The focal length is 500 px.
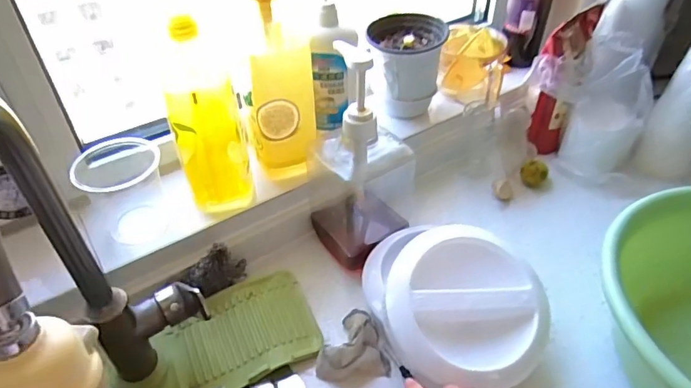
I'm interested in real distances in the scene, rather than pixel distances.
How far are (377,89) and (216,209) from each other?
321 millimetres

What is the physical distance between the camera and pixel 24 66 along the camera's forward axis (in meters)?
0.547

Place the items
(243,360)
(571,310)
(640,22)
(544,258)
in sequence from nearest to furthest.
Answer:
(243,360), (571,310), (544,258), (640,22)

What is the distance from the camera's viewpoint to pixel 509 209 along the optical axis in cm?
77.0

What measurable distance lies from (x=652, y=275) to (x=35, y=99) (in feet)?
2.614

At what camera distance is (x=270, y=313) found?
23.88 inches

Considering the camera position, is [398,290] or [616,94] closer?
[398,290]

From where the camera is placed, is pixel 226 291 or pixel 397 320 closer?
pixel 397 320

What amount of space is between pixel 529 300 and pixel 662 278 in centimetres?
24.5

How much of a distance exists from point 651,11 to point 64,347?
0.892 m

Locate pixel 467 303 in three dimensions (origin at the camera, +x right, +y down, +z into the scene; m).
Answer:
(0.133, 0.119, 0.539)

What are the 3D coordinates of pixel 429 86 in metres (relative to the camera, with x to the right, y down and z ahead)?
(0.129, -0.167, 0.768)

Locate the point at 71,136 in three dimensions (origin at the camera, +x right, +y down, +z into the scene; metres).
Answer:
(-0.344, -0.072, 0.628)

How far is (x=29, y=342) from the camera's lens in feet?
0.748

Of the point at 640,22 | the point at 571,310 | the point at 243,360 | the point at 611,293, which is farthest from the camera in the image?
the point at 640,22

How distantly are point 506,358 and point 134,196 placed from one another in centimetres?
46.6

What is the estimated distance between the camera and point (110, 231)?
62.9 centimetres

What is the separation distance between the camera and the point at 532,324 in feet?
1.752

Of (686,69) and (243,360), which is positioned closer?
(243,360)

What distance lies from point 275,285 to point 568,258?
1.349ft

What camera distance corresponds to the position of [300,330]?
591 mm

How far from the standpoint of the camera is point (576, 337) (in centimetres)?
59.8

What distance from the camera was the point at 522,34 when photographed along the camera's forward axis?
2.887 ft
